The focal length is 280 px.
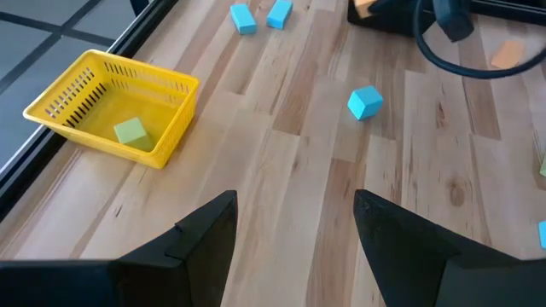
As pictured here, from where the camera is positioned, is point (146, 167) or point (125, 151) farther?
point (146, 167)

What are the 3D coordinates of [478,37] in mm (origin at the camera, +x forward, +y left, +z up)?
(495, -369, 215)

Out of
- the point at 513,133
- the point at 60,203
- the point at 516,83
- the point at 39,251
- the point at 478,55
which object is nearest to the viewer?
the point at 39,251

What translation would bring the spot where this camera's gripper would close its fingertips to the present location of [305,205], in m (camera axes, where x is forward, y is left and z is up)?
(0.204, -0.025, -0.037)

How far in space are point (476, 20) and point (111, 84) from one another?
2.136 feet

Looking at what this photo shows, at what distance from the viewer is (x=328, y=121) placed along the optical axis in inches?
14.91

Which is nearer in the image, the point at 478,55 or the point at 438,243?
the point at 438,243

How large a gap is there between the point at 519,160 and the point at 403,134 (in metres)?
0.15

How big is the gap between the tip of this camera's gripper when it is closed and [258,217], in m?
0.20

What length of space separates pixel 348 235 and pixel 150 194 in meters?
0.23

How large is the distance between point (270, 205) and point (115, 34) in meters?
2.14

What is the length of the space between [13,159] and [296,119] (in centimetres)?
33.3

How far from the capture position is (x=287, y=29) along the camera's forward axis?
480 mm

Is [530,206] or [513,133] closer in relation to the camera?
[530,206]

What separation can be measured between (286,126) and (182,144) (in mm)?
136

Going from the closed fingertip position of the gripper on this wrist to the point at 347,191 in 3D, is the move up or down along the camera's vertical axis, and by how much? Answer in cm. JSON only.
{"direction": "down", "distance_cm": 2.2}

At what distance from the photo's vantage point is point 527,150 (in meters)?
0.37

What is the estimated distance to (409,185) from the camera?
0.33 m

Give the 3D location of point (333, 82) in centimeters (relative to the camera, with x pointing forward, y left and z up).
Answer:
(41.8, -9.0, 11.2)

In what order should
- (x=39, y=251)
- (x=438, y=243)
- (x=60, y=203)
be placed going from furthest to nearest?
(x=60, y=203) → (x=39, y=251) → (x=438, y=243)

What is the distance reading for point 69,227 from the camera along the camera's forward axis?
0.943 feet

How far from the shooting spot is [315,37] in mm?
471

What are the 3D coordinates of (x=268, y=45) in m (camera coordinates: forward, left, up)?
(0.454, 0.011, 0.182)

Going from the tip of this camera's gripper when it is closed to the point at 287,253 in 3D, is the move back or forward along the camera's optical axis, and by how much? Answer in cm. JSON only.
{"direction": "forward", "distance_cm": 17.6}

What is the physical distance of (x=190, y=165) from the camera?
1.092 ft

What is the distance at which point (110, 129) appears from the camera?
0.35 m

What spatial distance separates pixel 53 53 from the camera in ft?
5.82
